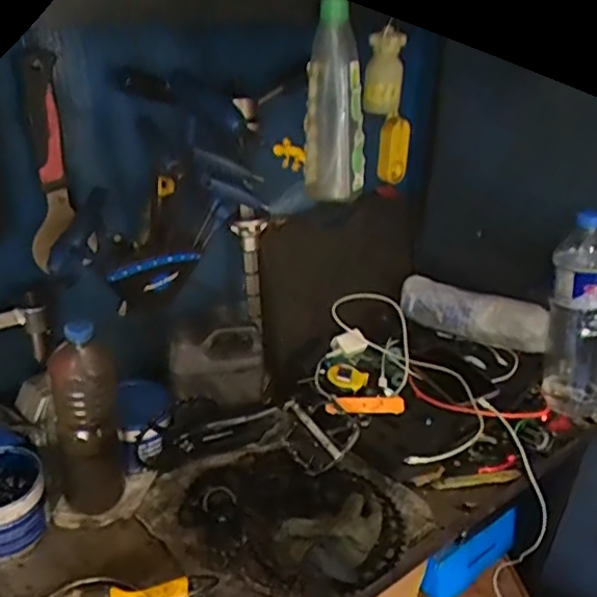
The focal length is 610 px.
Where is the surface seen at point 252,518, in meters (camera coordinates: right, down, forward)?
(-0.057, 0.269, 0.749)

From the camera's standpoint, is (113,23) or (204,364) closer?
(113,23)

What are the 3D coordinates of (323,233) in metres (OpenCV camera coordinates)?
(0.039, -0.100, 0.944)

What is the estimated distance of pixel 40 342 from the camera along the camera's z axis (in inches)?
29.83

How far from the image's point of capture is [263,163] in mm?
947

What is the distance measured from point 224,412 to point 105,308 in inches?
8.67

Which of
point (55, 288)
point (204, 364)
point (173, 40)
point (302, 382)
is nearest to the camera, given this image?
point (173, 40)

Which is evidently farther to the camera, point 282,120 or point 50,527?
point 282,120

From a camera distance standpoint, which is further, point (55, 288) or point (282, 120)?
point (282, 120)

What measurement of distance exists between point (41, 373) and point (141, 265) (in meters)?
0.179

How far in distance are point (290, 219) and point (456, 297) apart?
1.037 ft

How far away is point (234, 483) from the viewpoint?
0.819m

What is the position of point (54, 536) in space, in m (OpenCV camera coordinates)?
(-0.303, 0.295, 0.760)

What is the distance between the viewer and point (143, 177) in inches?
28.90

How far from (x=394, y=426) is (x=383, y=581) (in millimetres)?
211

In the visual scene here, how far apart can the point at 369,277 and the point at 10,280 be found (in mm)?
538

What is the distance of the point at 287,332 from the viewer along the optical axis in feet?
3.415

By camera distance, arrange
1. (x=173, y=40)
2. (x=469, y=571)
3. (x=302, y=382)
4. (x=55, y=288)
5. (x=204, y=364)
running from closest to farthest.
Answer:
(x=173, y=40) → (x=55, y=288) → (x=204, y=364) → (x=302, y=382) → (x=469, y=571)

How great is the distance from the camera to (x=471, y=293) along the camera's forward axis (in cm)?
101.9

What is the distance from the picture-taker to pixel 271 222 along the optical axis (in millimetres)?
936

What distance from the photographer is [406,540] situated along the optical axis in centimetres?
76.1

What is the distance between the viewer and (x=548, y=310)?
92.4 centimetres

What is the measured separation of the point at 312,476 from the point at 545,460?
37.0 cm
